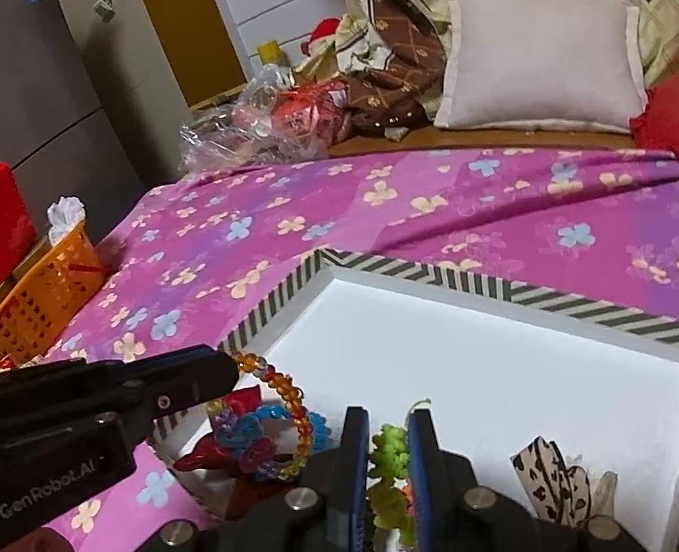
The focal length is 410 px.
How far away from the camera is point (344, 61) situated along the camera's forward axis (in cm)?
82.8

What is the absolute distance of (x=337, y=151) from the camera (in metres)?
0.81

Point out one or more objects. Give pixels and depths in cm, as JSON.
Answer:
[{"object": "orange basket", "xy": [47, 287], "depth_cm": 54.0}, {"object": "leopard bow", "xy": [554, 478], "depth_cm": 15.0}]

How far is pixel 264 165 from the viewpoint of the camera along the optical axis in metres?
0.80

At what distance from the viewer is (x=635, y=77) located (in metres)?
0.51

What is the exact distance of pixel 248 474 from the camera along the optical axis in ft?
0.73

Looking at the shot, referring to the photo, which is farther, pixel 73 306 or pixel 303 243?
pixel 73 306

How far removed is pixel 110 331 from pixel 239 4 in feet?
3.49

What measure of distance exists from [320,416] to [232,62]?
4.131 feet

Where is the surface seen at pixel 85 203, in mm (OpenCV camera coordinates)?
(-907, -276, 1213)

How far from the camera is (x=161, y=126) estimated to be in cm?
155.8

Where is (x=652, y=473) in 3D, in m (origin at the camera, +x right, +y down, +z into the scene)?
(0.166, 0.103, 0.147)

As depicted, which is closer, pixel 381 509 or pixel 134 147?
pixel 381 509

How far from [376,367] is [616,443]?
0.17 meters

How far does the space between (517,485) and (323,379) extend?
0.518 feet

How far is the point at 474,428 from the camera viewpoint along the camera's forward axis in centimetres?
21.6

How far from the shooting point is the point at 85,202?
1.21 m

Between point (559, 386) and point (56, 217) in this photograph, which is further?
point (56, 217)
